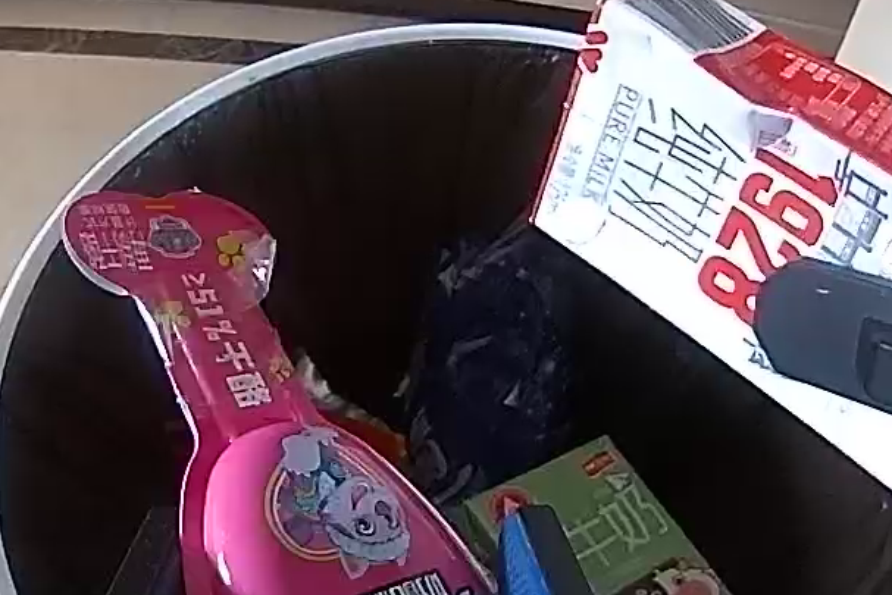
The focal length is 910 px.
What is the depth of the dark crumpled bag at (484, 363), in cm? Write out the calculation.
Actual size ≈ 4.8 cm
Opposite edges: (408, 365), (573, 361)
Size in the image = √((573 - 408)² + (365 - 361)²) = 165 px
Depth = focal length × actual size / size in the image = 910 × 4.8 / 165 = 26.5 cm
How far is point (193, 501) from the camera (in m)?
0.113
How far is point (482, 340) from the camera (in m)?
0.251
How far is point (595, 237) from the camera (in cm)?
15.2
